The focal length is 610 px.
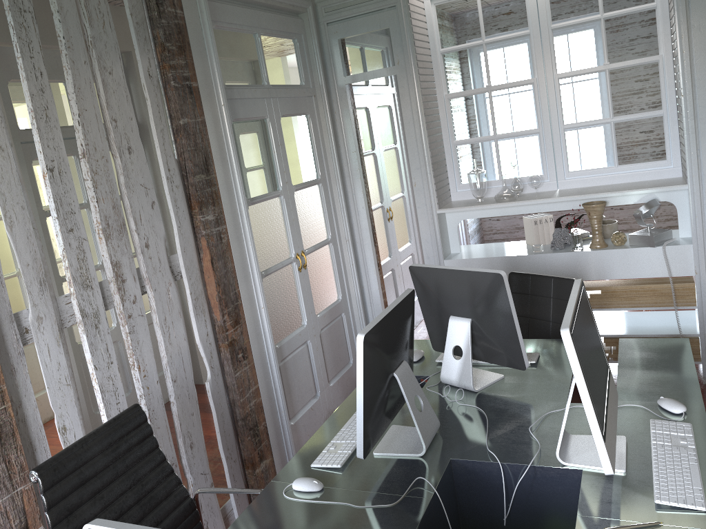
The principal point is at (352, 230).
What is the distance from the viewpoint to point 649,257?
3619 millimetres

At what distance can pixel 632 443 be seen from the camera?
187 cm

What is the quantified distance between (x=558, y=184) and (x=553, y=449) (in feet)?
8.12

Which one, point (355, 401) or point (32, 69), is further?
point (355, 401)

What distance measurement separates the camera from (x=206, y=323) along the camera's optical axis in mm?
2921

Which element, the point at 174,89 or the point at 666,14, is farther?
the point at 666,14

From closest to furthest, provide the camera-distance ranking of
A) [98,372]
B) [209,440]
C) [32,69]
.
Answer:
[32,69]
[98,372]
[209,440]

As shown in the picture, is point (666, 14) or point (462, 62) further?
point (462, 62)

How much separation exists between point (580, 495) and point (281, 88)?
2.79 meters

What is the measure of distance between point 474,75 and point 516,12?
1.54 feet

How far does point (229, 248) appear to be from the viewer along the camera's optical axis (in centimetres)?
306

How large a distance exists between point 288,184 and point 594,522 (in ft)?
8.49

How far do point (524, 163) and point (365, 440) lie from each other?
2.75 m

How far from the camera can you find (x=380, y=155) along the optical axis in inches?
199

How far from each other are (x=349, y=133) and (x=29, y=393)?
106 inches

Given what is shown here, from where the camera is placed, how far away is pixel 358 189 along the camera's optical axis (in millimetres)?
4291

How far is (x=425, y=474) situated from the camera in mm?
1892

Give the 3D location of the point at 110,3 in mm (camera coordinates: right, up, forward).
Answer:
(-1733, 1622, 4365)

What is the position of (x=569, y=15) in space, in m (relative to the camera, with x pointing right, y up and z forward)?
(1.36, 1.35, 3.84)

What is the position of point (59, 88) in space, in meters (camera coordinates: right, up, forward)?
(-2.42, 1.17, 5.04)

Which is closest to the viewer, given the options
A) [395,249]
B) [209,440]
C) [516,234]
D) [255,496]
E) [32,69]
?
[32,69]

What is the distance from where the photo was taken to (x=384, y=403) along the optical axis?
196 centimetres

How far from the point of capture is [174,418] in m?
2.70
